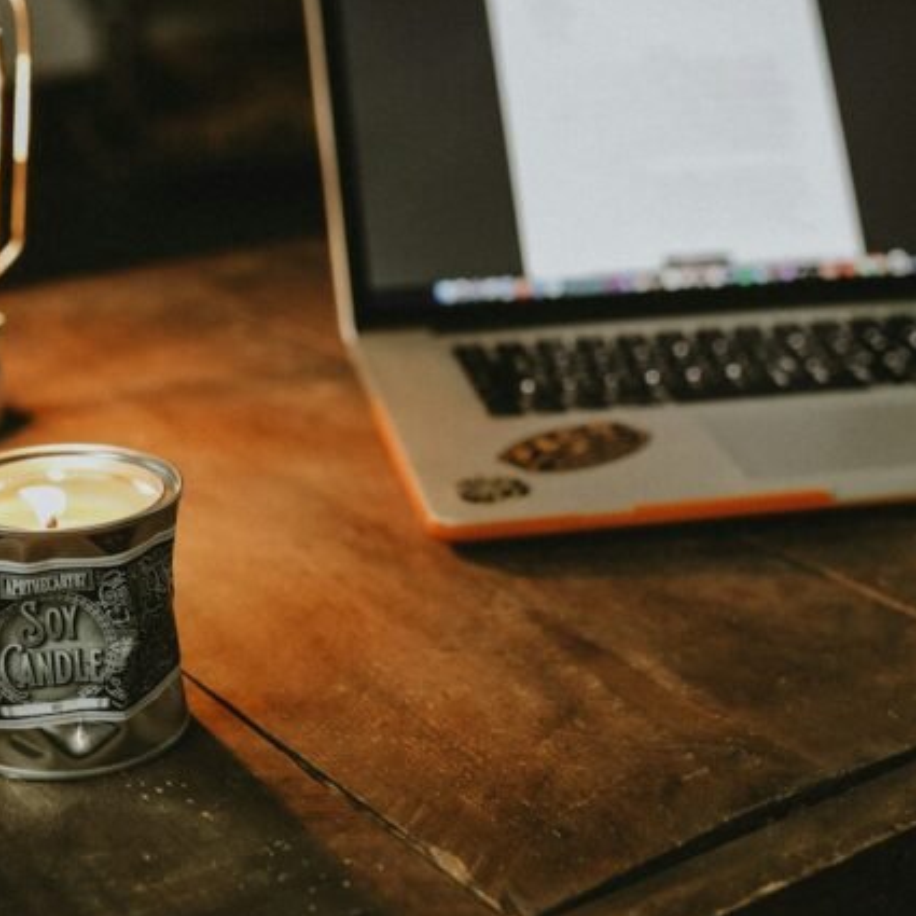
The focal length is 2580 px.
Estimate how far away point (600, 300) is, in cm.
113.9
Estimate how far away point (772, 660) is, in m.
0.881
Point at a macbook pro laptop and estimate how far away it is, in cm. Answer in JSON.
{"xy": [695, 218], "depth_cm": 116.3}
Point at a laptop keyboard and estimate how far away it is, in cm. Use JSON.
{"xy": [751, 358], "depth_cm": 107.8}
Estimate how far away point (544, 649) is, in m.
0.886
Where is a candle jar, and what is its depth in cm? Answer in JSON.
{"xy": [61, 611], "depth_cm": 80.9}
